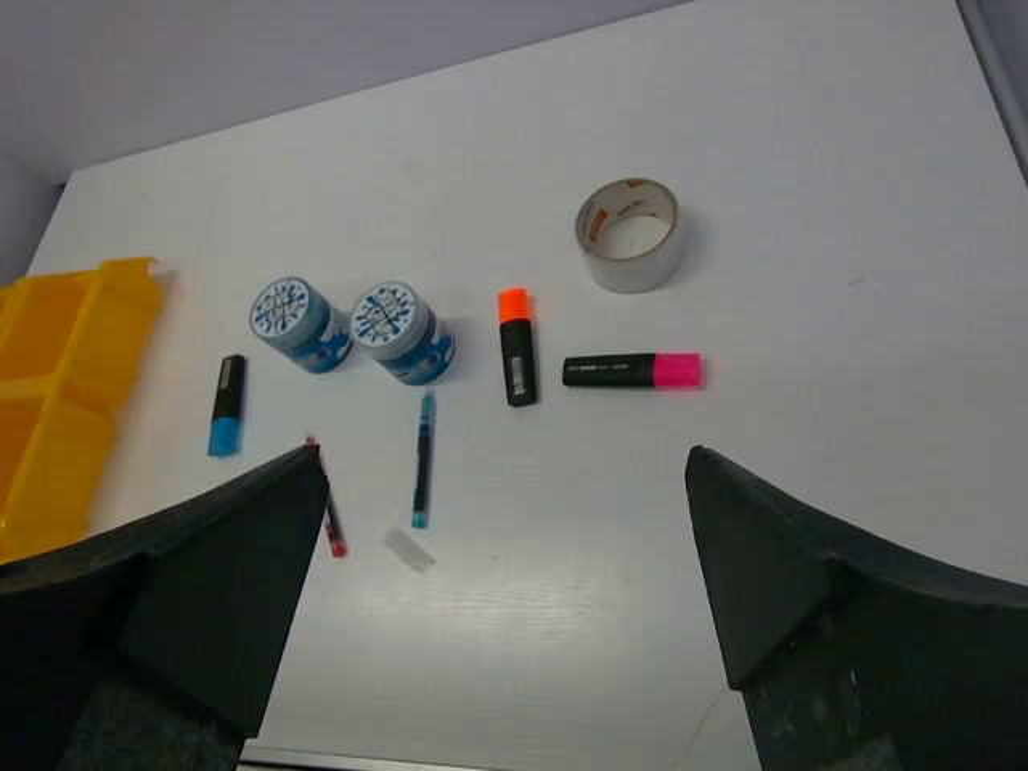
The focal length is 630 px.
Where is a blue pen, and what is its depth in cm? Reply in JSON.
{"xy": [420, 521], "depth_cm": 49.7}
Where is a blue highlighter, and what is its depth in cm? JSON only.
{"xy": [222, 445], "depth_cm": 58.0}
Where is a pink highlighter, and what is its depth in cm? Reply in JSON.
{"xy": [630, 370], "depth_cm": 47.8}
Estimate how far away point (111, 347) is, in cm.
65.2
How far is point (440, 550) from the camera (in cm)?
48.3
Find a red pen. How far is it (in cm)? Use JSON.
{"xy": [341, 546], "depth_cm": 50.6}
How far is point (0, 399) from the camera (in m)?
0.609
